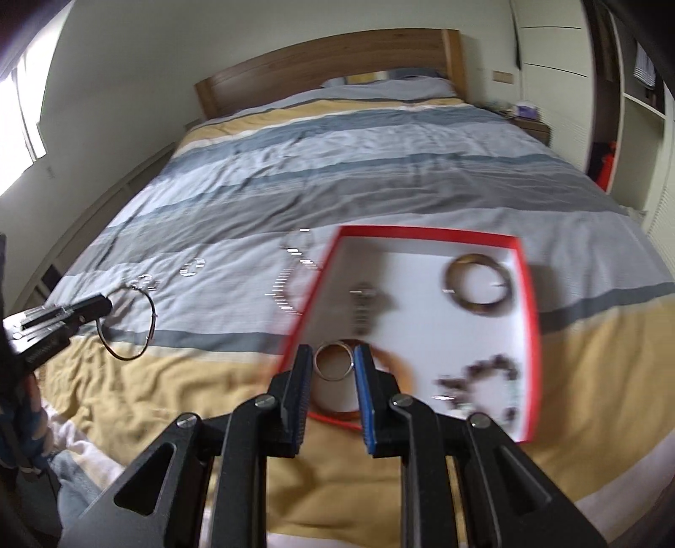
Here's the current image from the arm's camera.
Which sits closer to the camera, the wooden headboard at (328, 67) or the red-rimmed box at (425, 233), in this frame? -> the red-rimmed box
camera to the spot at pixel (271, 107) longer than camera to the spot at pixel (130, 281)? Answer yes or no. -> yes
So how far away from us is the striped duvet at (337, 169) in this picture? Round it. -> about 52 centimetres
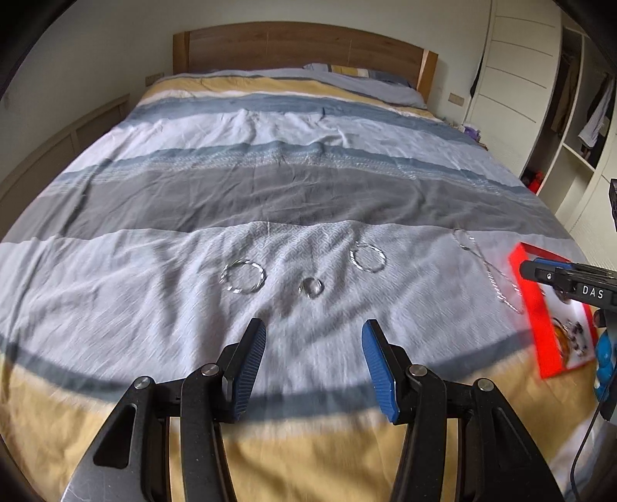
Which sits closer to the camera, the spot at pixel (240, 100) or the spot at pixel (471, 133), in this frame? -> the spot at pixel (240, 100)
camera to the spot at pixel (387, 235) longer than camera to the spot at pixel (272, 184)? Answer yes or no. -> no
So how far away from us is the spot at pixel (382, 240) in this picture? Round it. -> about 27 centimetres
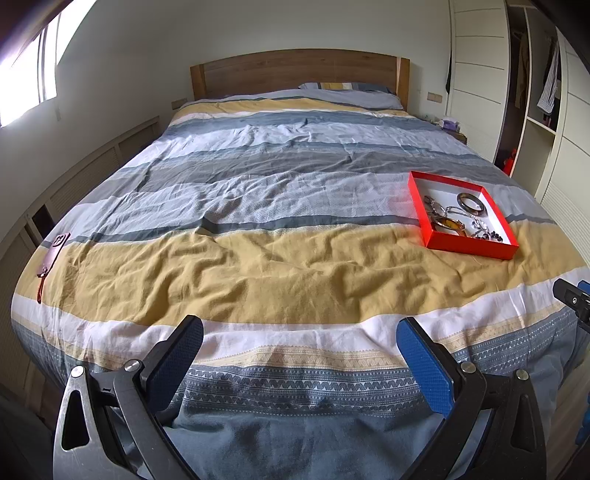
Which sits closer to the camera, the spot at pixel (475, 285) or the spot at pixel (131, 137), in this frame? -> the spot at pixel (475, 285)
camera to the spot at pixel (242, 76) longer than camera to the spot at pixel (398, 194)? Answer yes or no. -> yes
So how far away from us is the spot at pixel (179, 167) in this picture? Round it. -> about 59 centimetres
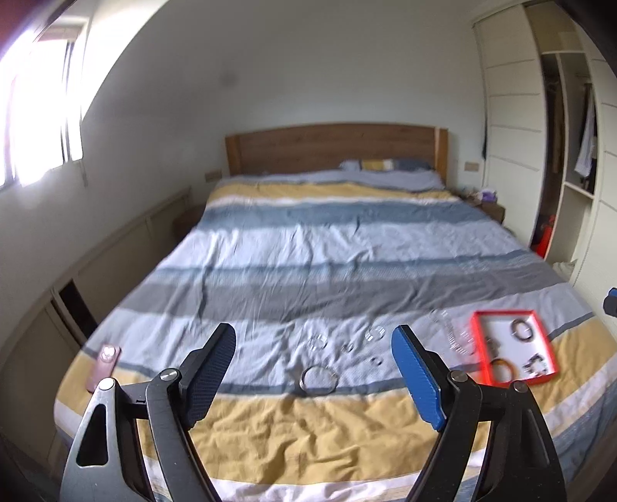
Which sits closer to the camera, the wooden headboard at (336, 149) or the spot at pixel (291, 349), in this frame? -> the spot at pixel (291, 349)
camera to the striped duvet at (328, 247) longer than camera to the red-rimmed white tray at (476, 340)? Answer yes or no. -> yes
So how far away from us is the spot at pixel (281, 440) in this picture? Round it. -> about 31 centimetres
